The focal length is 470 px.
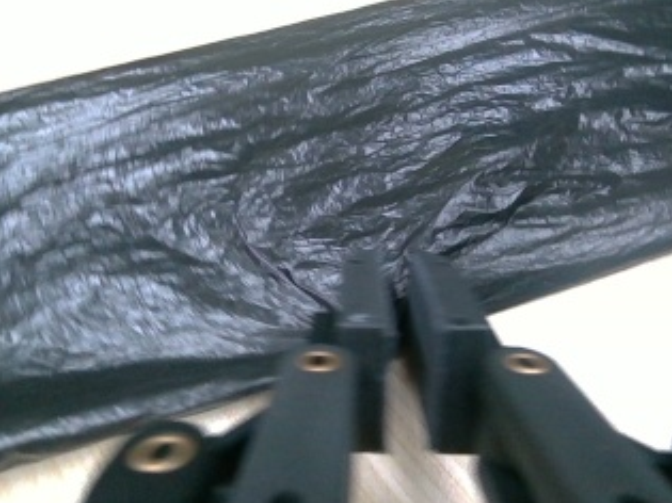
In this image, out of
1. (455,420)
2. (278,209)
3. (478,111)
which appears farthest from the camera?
(478,111)

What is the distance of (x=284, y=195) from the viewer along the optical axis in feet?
0.407

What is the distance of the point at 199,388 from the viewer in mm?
94

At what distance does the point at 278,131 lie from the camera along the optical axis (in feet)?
0.463

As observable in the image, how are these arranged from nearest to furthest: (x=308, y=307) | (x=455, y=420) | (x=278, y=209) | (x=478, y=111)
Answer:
(x=455, y=420) → (x=308, y=307) → (x=278, y=209) → (x=478, y=111)

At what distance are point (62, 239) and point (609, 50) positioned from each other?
18.6 centimetres

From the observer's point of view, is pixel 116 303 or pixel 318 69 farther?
pixel 318 69

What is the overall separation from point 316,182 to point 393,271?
0.035m

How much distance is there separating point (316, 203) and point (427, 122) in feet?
0.156

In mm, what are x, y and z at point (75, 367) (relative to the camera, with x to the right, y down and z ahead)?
(-53, 24, 95)

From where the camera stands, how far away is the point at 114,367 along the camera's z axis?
9.5 cm

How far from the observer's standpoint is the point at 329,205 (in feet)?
0.398

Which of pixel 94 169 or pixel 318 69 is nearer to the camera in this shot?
pixel 94 169

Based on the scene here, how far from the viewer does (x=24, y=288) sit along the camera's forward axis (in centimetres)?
10.7

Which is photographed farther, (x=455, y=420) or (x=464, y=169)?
(x=464, y=169)

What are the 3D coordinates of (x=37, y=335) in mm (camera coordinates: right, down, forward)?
(-62, 18, 98)

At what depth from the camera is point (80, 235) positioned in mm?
117

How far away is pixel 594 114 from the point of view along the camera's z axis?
145 mm

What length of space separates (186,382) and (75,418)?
0.022 meters

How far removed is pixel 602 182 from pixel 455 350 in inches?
3.22

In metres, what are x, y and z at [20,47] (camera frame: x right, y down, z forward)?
(-0.117, -0.076, 0.174)

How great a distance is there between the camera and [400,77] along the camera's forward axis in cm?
15.8

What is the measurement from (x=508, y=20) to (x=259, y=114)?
10.1 centimetres
